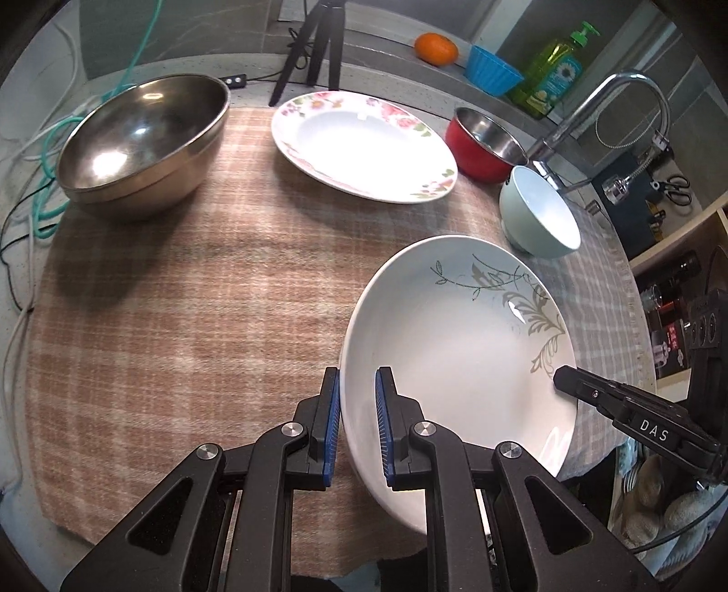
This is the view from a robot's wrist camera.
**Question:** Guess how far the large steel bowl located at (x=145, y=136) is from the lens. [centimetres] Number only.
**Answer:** 15.2

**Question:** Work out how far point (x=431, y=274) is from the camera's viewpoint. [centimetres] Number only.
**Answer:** 16.4

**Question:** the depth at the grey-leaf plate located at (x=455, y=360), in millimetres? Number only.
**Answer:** 167

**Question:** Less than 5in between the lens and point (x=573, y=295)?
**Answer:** no

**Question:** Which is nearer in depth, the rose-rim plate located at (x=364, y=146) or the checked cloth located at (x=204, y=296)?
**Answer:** checked cloth

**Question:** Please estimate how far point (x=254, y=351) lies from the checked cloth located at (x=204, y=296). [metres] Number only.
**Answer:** 0.050

